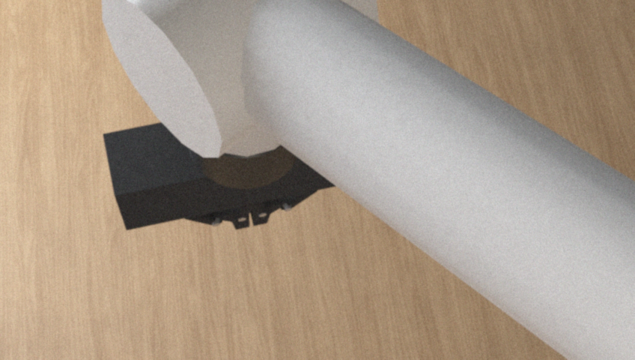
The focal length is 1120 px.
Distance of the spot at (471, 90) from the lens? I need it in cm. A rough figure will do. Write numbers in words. thirty-nine centimetres
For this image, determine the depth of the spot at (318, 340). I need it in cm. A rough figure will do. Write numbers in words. one hundred three centimetres
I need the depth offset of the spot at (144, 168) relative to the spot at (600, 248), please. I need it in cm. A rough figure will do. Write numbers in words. twenty-three centimetres
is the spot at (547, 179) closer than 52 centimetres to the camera yes
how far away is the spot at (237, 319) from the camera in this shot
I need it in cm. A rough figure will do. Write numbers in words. one hundred four centimetres
